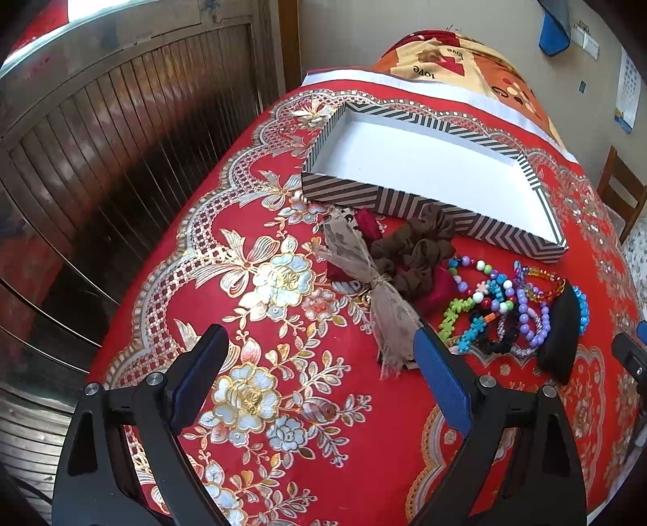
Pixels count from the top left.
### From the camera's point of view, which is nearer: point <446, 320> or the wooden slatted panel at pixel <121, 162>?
Going with point <446, 320>.

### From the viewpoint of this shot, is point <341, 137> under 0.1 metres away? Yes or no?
no

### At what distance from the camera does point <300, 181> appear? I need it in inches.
The camera is 11.2 inches from point <300, 181>.

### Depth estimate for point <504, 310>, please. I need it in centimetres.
It's about 16.5 centimetres away.

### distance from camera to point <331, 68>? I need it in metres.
Somewhere near 0.418 metres.

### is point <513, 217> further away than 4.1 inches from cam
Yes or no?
yes

